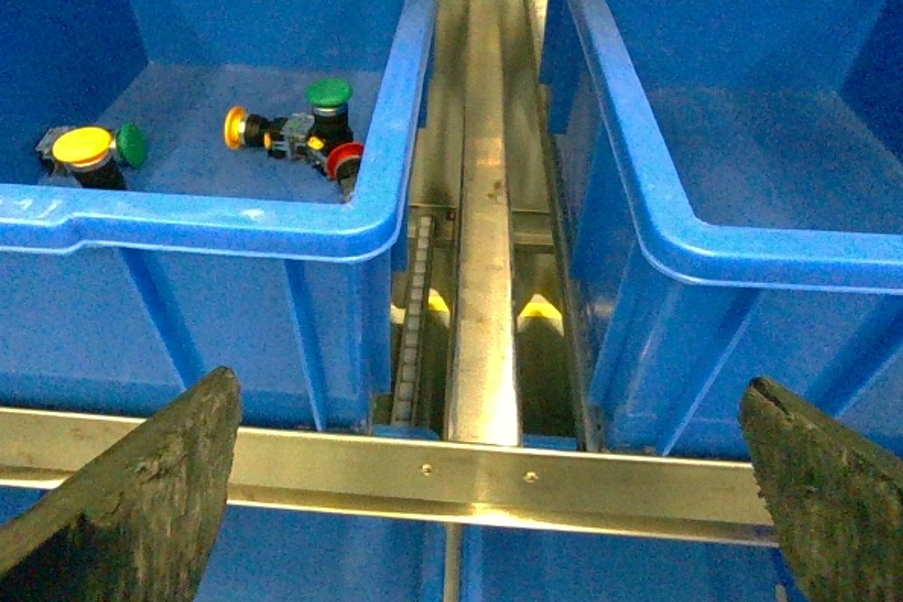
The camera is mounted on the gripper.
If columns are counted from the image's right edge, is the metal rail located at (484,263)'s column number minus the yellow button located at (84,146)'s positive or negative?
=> negative
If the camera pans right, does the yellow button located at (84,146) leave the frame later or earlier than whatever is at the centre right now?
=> earlier
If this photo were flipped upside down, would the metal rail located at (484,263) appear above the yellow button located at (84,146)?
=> yes
